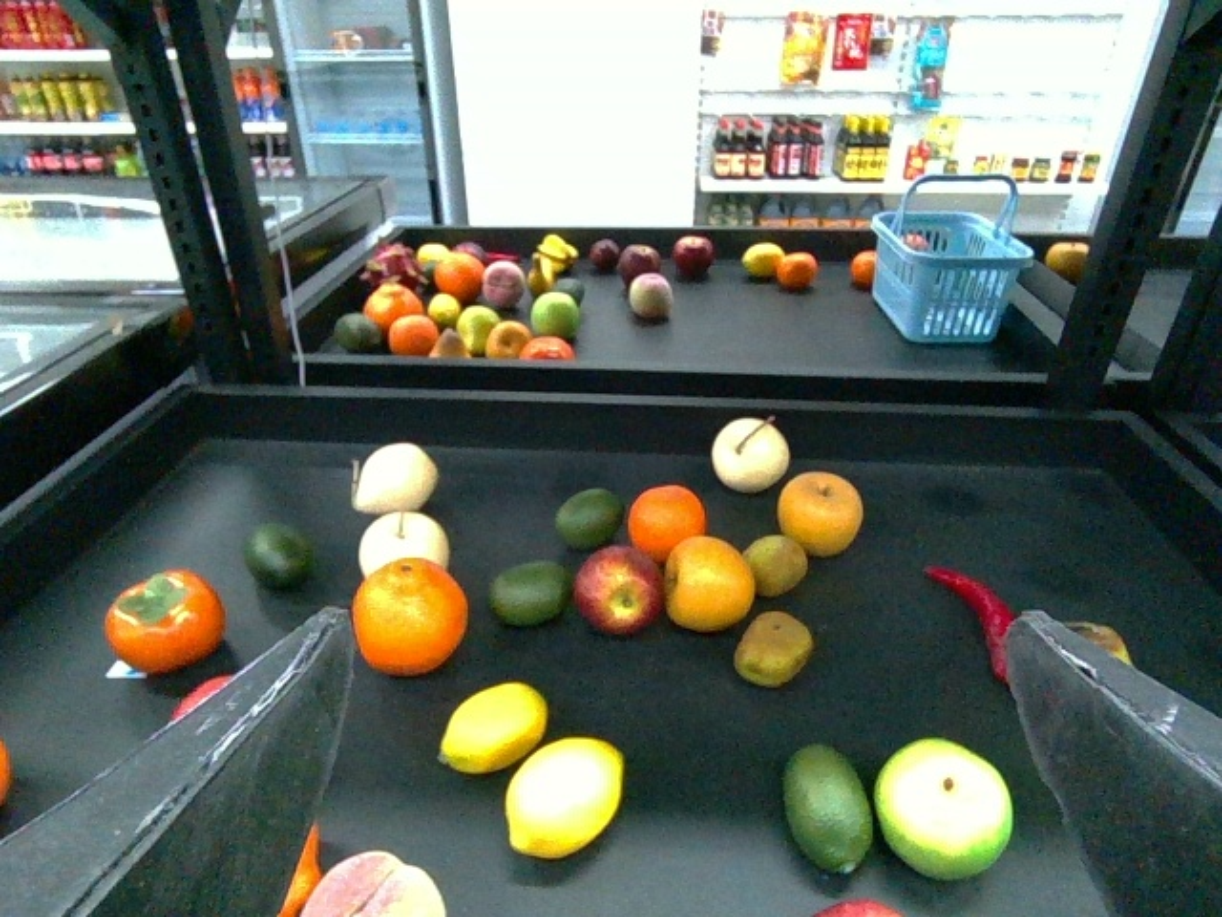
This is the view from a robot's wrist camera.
<question>Grasp planning: width of the green avocado? Report lengths in m.</question>
<answer>Around 0.055 m across.</answer>
<question>What size is the green avocado along its longest edge? Report lengths in m.</question>
<answer>About 0.086 m, I think.</answer>
<question>How wide is the red apple @ (617, 589) from the gripper's point of view? Report lengths in m.</question>
<answer>It's about 0.081 m across.</answer>
<question>Determine whether the red chilli or the larger lemon @ (562, 795) is closer to the camera.</question>
<answer>The larger lemon, by the look of it.</answer>
